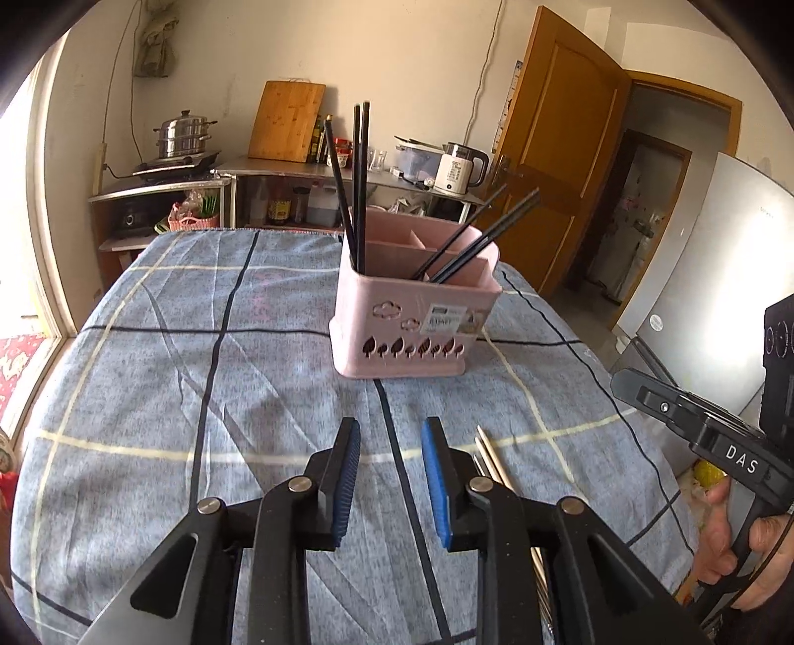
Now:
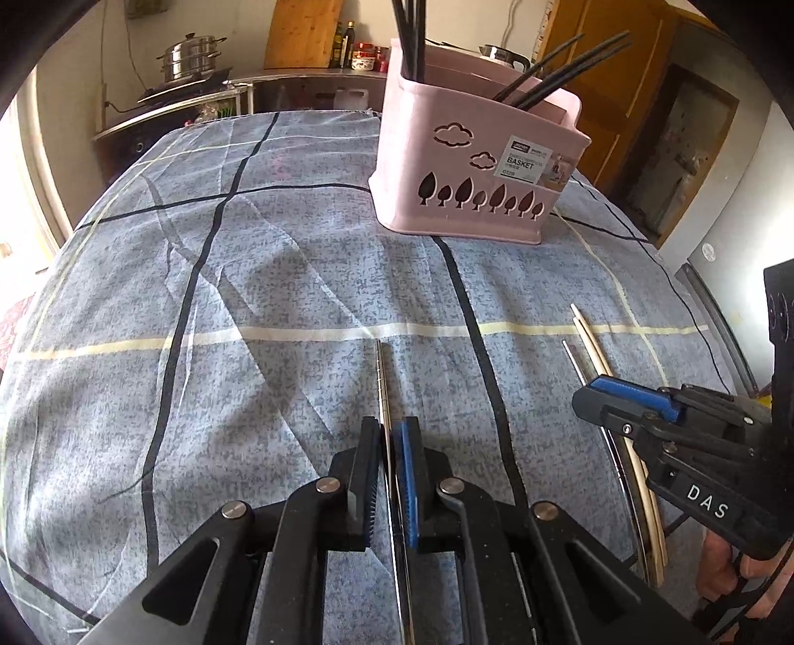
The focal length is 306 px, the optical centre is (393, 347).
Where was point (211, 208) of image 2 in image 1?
[209, 346]
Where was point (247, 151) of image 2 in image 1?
[232, 281]
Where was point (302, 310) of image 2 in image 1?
[282, 443]
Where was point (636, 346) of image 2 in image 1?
[541, 450]
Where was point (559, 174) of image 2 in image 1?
[474, 323]
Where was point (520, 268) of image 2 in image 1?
[440, 401]
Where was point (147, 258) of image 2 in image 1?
[162, 382]
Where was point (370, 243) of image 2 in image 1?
[328, 391]
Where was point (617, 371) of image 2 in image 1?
[515, 474]
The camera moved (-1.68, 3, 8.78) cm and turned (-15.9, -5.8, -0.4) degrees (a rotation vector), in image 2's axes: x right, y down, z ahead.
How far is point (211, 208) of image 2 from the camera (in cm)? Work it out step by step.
Match in image 1: (209, 346)
Lens distortion: too large to triangulate
Depth ≈ 19.4 cm
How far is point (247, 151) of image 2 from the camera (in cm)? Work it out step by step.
Match in image 1: (232, 281)
Lens distortion: too large to triangulate
Depth ≈ 26.6 cm
